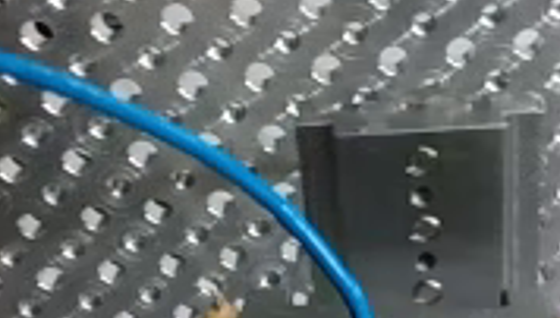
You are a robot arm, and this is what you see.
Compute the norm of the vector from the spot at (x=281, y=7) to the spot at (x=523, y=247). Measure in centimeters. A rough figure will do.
12 cm

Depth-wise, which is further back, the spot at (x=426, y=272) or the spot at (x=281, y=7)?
the spot at (x=281, y=7)

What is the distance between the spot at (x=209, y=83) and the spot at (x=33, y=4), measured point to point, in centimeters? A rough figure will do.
5 cm

